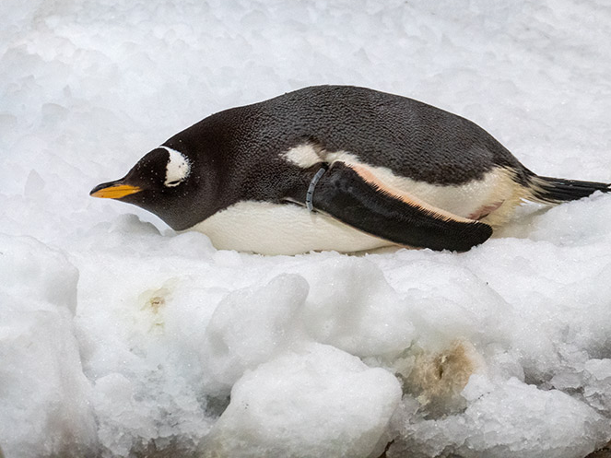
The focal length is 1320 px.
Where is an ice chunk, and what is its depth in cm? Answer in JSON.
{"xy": [307, 408], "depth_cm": 172.0}
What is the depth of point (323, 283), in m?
1.850
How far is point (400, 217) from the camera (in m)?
2.090
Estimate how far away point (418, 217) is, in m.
2.098
